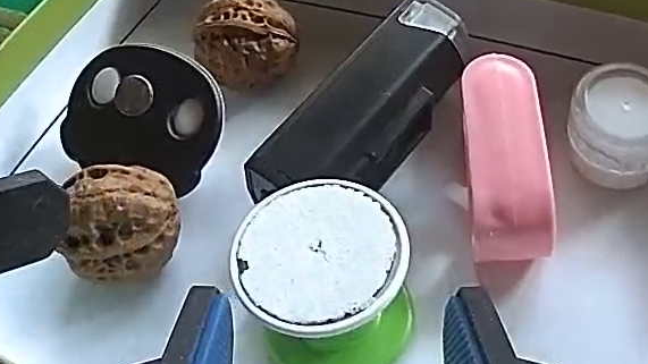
(1) What's the actual width across the pink case at (503, 121)? Round it.
Solution: around 2 centimetres
(2) In this picture, how far from the camera is the pink case at (503, 121)? Round it.
Solution: around 15 centimetres
